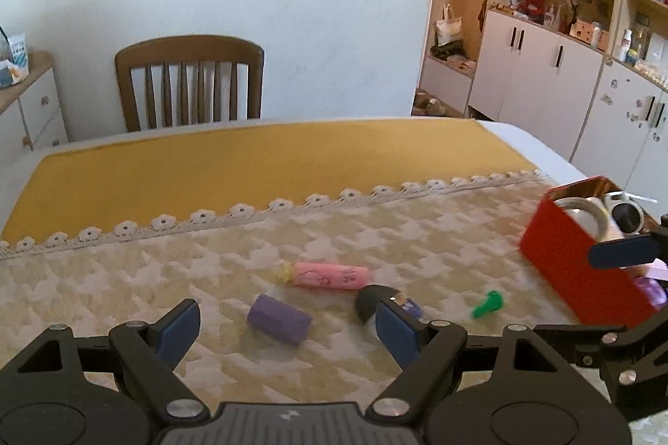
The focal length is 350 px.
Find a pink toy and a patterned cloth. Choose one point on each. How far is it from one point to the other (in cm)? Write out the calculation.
Pink toy: pixel (303, 273), depth ≈ 24.1 cm
Patterned cloth: pixel (442, 247), depth ≈ 28.8 cm
Gap in the image plane ≈ 12.5 cm
Depth gap = 28.8 - 24.1 = 4.7 cm
Straight-line distance = √(gap in the image plane² + depth gap²) = √(12.5² + 4.7²) = 13.4 cm
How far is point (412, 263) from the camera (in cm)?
27.2
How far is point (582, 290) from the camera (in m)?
0.220
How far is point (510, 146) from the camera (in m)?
0.477
